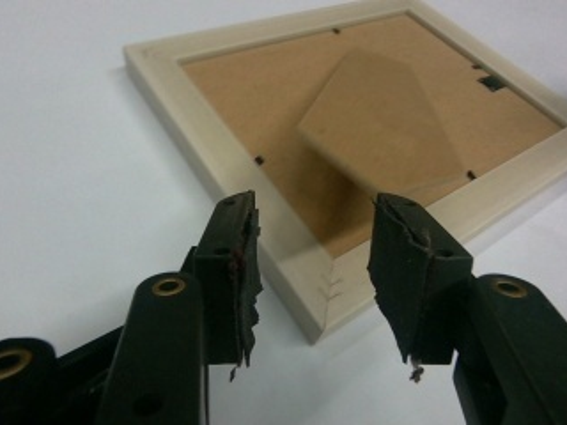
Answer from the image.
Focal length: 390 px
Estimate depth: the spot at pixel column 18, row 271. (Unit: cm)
15.7 cm
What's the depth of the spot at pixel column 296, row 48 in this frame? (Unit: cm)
26.4 cm
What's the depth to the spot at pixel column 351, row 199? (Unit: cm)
19.1 cm
